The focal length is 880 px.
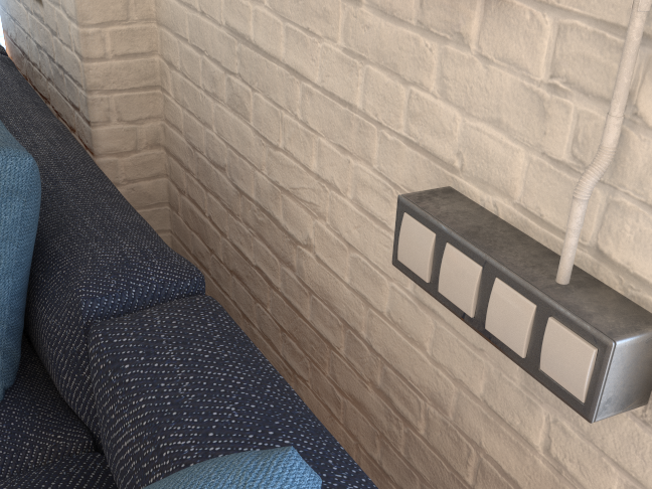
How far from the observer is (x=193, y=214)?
2.17 metres

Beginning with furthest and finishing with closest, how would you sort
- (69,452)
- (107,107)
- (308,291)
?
(107,107) > (308,291) > (69,452)

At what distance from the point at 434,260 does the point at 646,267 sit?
0.28 metres

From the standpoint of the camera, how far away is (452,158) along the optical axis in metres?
1.18

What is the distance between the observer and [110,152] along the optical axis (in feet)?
7.24

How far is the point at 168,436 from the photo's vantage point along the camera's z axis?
107 cm

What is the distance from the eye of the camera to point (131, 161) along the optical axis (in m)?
2.24

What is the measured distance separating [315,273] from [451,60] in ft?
1.85

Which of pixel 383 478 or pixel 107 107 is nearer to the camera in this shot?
pixel 383 478

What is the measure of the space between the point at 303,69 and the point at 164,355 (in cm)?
57

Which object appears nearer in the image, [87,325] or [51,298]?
[87,325]

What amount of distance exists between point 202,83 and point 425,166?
838 mm

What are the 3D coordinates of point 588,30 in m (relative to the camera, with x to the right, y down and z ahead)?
(0.27, -0.21, 0.94)

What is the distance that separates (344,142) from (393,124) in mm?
153

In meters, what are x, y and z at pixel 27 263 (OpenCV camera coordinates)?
(-0.48, 0.03, 1.44)

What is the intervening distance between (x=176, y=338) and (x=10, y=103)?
1081mm

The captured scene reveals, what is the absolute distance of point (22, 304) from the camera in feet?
4.79

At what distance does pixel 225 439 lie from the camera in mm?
1040

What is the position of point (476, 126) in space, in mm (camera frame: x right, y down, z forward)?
(186, -142, 1126)

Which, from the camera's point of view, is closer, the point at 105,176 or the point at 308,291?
the point at 308,291

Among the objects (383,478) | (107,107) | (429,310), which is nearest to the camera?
(429,310)

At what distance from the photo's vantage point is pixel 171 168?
88.6 inches

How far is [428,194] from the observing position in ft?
3.82
